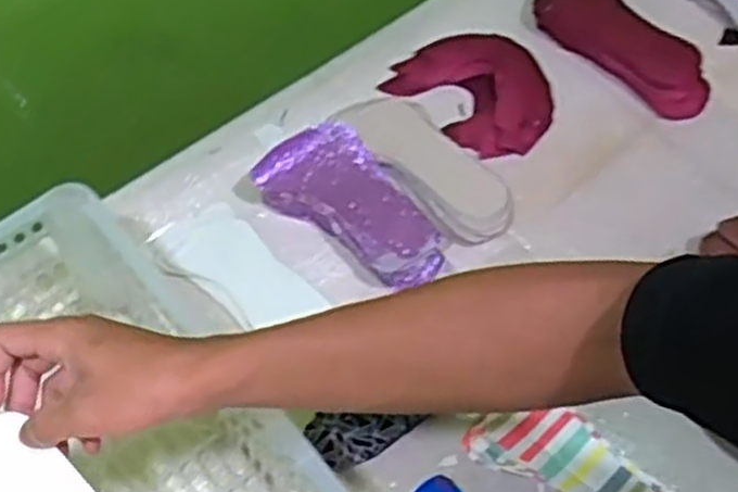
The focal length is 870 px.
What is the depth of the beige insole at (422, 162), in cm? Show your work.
Opposite edges: (368, 100), (502, 234)
Real span ≈ 17.3 cm
Span in pixels = sqrt((502 - 368)^2 + (234 - 100)^2) = 190 px
Depth = focal length * real span / span in pixels = 870 * 17.3 / 190 = 79.2 cm
